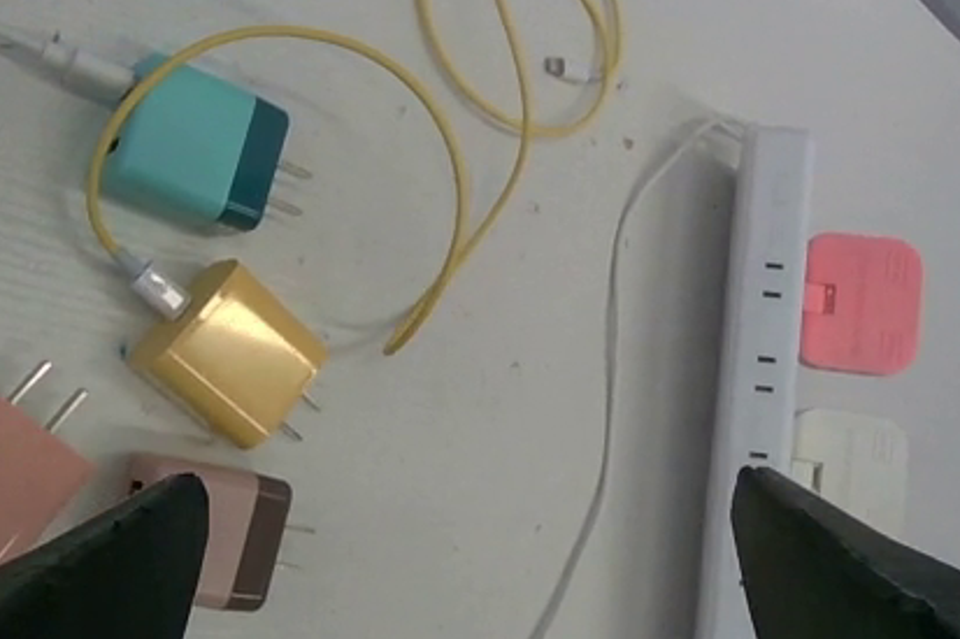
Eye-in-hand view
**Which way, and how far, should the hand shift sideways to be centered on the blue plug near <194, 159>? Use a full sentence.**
Lining my fingers up with the blue plug near <194, 159> takes a sideways move of 8.5 centimeters left.

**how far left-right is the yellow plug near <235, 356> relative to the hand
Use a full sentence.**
The lateral move that lines the hand up with the yellow plug near <235, 356> is 7.6 centimeters left.

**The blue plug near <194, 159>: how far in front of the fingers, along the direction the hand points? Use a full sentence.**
Only counting the approach direction, the blue plug near <194, 159> is forward of the fingertip plane by 13.0 centimeters.

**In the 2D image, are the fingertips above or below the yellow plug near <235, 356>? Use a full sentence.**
In the 2D image, the fingertips are below the yellow plug near <235, 356>.

